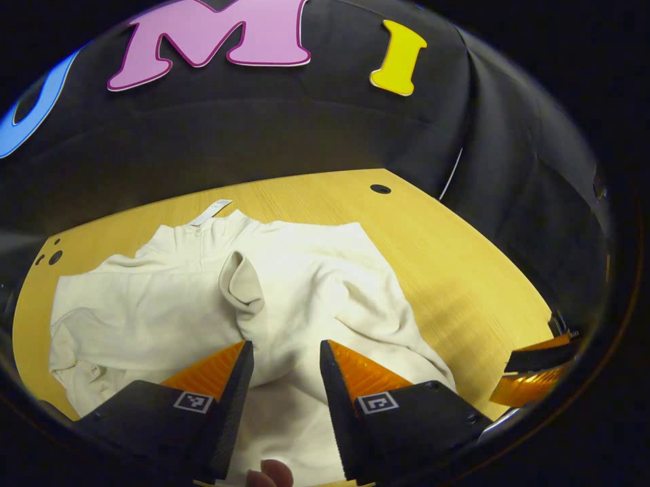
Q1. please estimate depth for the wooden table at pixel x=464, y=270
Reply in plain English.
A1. 33.4 cm from the camera.

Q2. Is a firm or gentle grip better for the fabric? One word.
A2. Gentle

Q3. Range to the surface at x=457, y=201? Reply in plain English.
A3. Roughly 71.2 cm from the viewpoint.

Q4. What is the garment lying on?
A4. The garment is lying on a wooden table.

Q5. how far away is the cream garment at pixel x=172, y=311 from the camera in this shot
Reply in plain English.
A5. That's 18.5 cm.

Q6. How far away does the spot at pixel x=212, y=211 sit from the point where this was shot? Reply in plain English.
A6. Estimated at 38.3 cm.

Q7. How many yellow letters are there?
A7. There is one yellow letter.

